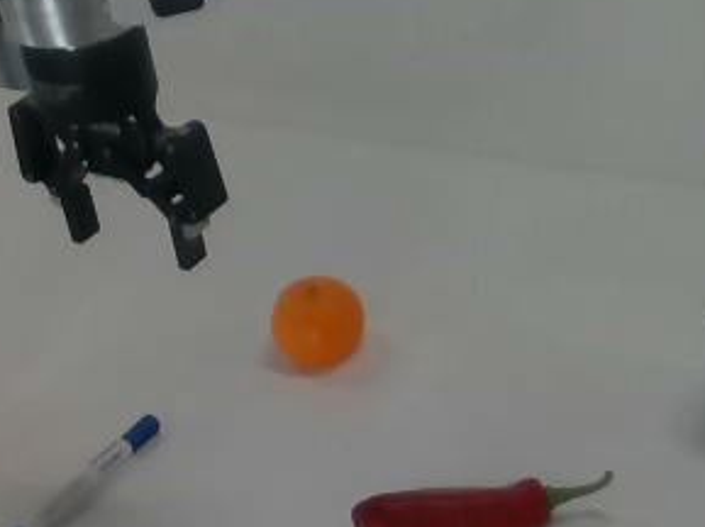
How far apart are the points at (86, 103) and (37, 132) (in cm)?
8.9
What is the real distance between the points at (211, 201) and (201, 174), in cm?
2.0
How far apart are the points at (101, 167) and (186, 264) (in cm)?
8.3
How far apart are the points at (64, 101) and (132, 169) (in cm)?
6.3
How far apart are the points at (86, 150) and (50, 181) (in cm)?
5.2
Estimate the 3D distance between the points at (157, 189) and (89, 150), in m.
0.06
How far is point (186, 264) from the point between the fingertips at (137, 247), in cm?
5.1
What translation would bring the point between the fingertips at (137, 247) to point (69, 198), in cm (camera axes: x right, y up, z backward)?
-4.5, 3.3, 0.6
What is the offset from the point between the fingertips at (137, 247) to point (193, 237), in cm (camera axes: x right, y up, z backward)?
4.6, 0.7, 4.0
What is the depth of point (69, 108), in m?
0.90
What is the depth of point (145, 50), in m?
0.92
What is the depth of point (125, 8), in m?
0.88
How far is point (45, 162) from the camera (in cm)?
100.1
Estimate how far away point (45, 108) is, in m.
0.91
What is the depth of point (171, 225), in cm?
95.6
